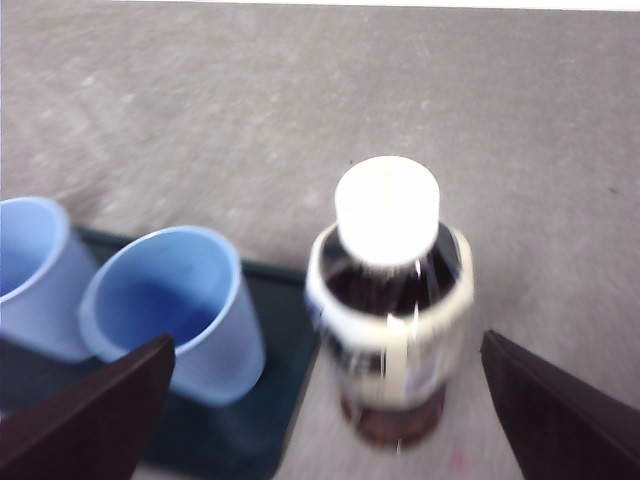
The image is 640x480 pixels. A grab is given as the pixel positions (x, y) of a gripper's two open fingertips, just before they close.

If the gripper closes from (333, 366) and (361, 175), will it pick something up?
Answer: Yes

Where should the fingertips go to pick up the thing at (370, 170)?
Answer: [[280, 254], [503, 271]]

